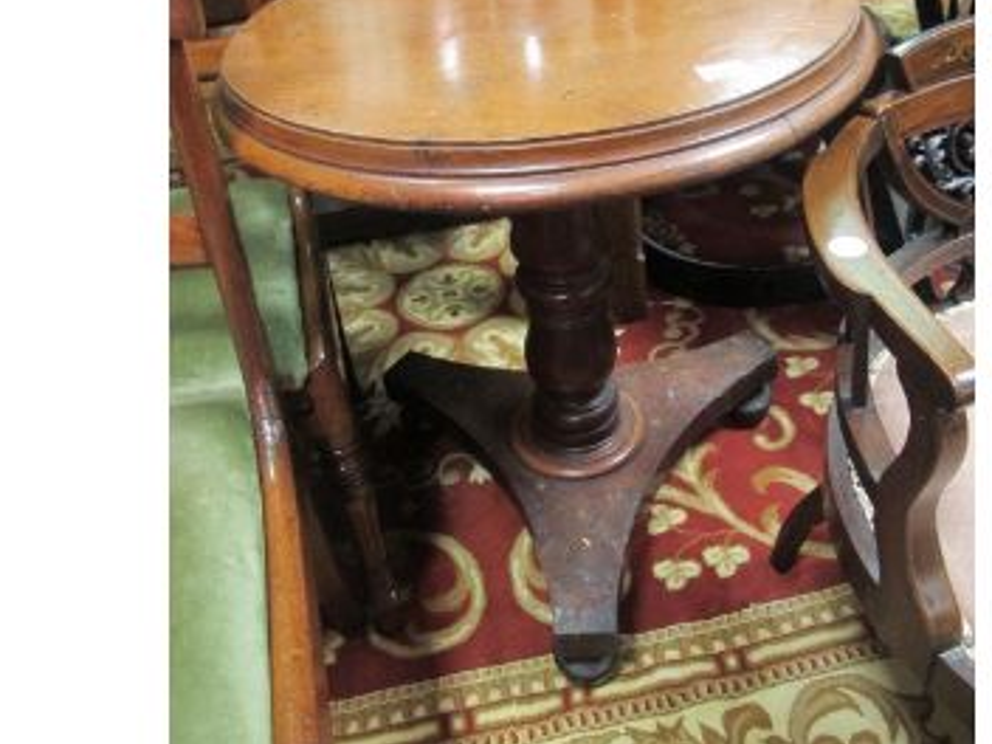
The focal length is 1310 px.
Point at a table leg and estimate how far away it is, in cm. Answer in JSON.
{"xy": [584, 424], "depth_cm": 143.7}
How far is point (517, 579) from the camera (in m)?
1.43
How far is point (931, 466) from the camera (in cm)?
88.7
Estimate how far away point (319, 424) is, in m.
1.21
